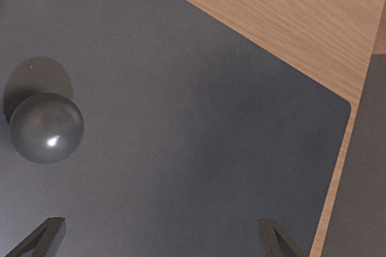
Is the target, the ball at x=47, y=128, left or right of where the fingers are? From what I can see, left.
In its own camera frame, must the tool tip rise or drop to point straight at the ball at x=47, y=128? Shift up, then it points at the ball at x=47, y=128.
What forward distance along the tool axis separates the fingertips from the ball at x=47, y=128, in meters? About 0.074 m.
